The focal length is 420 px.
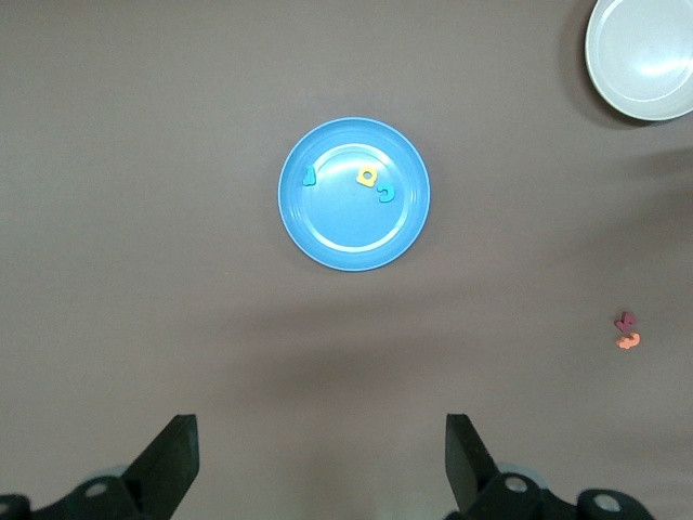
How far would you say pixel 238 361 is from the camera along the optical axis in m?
0.60

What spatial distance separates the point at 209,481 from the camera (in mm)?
629

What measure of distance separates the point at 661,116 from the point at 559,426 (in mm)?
458

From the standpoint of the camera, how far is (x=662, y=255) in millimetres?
595

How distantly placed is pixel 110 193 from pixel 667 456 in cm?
90.6

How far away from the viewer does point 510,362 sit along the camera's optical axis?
2.011 feet

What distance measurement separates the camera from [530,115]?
56.1 centimetres

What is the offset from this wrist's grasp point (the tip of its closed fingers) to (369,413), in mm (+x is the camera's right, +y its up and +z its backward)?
(40, -157, -455)

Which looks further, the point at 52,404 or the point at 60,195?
the point at 52,404

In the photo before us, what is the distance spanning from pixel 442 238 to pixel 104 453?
0.59 metres

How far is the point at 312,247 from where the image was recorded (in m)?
0.57

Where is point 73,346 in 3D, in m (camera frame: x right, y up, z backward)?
(-0.394, -0.116, -0.592)

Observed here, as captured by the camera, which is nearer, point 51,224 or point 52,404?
point 51,224

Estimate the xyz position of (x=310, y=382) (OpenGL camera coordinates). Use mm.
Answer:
(-58, -172, -609)

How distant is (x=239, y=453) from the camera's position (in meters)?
0.62

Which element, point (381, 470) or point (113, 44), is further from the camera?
point (381, 470)

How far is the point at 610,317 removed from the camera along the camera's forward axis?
607 mm

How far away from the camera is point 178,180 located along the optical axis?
56.1cm

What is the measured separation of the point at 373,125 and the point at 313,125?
80 mm

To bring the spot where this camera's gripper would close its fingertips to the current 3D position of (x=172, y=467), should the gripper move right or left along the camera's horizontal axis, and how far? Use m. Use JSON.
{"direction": "left", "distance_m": 0.045}

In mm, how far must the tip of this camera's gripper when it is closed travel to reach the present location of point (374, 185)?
435

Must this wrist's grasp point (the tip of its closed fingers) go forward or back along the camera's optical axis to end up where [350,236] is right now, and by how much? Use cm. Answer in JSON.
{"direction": "forward", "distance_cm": 40.8}

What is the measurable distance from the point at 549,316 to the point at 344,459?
36.9 centimetres

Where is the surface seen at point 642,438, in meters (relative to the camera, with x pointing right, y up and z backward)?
(0.449, -0.266, -0.638)

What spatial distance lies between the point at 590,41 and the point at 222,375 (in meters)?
0.67
